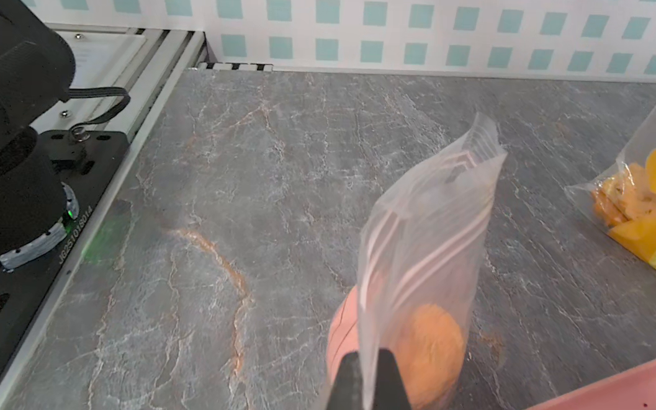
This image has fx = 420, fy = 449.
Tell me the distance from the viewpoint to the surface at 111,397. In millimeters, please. Roughly 237 millimeters.
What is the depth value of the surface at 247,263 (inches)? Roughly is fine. It's 11 inches away.
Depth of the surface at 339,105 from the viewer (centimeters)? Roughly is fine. It's about 42 centimeters away.
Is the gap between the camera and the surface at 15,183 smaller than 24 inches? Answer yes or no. Yes
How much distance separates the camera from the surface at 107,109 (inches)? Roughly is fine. Looks like 16 inches.
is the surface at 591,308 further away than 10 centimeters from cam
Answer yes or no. Yes
